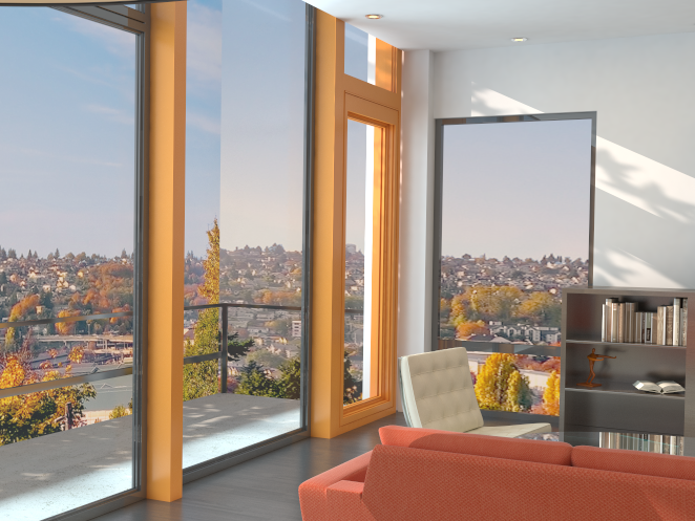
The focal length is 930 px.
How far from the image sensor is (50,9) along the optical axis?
461 centimetres

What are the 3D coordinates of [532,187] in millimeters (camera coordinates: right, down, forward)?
(1559, -618, 7818)

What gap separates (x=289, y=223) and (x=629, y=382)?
2946mm

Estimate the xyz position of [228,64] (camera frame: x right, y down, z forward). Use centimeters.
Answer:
(-76, -126, 601)

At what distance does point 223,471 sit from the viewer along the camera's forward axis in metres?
5.95

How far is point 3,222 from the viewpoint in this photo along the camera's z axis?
4.36 metres

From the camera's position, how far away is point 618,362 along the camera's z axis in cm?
729

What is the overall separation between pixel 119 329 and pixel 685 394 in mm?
3977

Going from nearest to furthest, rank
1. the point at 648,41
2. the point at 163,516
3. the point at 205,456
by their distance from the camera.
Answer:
the point at 163,516 < the point at 205,456 < the point at 648,41

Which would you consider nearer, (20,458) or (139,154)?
(20,458)

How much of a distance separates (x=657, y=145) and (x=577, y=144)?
2.12 feet

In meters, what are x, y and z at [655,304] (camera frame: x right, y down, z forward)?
(2.39, 0.34, 7.17)

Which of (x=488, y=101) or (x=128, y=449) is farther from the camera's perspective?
(x=488, y=101)

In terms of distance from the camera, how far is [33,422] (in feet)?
14.9

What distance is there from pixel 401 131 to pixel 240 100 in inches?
92.5

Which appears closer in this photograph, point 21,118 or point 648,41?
point 21,118

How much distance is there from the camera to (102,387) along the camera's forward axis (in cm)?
499

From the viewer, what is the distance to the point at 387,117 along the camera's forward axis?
7824 mm

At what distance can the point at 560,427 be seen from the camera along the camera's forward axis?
6975 millimetres

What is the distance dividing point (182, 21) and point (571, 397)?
160 inches

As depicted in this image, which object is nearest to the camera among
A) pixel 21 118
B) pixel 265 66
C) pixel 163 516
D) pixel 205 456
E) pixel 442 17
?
pixel 21 118

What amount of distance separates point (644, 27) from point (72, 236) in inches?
182

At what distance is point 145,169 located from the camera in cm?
523
